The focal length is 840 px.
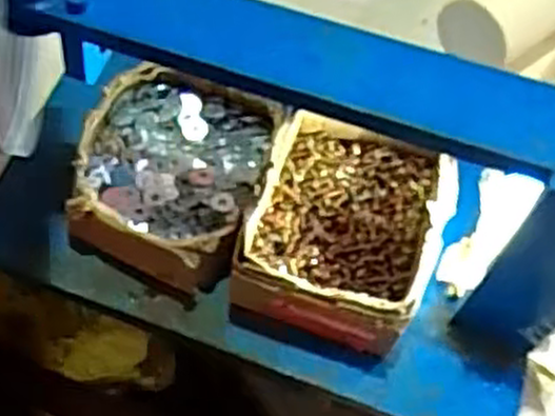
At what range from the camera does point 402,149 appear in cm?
56.5

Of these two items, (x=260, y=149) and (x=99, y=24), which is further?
(x=260, y=149)

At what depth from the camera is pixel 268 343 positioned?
51.7cm

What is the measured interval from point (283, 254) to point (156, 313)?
88 mm

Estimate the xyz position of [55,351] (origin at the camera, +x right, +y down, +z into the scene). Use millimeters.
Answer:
(-283, 181, 1047)

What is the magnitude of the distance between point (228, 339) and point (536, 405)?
0.621 ft

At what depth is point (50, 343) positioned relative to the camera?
104.5 cm

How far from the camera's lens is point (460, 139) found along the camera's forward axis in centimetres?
40.0

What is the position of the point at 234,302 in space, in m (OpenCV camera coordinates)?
(-0.028, 0.058, 0.523)

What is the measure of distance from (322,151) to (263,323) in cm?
12.9

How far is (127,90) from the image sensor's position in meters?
0.569

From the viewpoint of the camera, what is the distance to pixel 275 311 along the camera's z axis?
0.511 metres

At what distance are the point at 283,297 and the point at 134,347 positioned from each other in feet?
2.111

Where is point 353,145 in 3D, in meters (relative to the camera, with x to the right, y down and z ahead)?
(0.049, -0.042, 0.576)

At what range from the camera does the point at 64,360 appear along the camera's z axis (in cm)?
104.5

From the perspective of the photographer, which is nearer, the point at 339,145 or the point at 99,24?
the point at 99,24

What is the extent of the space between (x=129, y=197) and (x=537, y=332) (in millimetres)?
259

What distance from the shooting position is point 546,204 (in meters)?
0.415

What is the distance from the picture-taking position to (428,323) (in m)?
0.546

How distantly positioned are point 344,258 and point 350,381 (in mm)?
75
